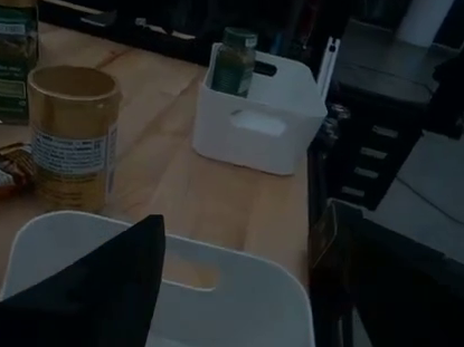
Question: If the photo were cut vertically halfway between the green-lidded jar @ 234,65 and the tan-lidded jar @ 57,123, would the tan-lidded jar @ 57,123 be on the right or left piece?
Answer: Left.

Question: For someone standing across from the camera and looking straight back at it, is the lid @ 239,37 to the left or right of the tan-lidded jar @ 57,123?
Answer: Left.

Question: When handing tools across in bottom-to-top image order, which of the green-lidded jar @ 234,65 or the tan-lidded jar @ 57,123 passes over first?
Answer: The tan-lidded jar.

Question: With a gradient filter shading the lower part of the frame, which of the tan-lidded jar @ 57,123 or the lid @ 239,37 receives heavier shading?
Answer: The tan-lidded jar.

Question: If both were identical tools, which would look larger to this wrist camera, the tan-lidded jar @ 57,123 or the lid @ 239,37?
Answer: The tan-lidded jar.

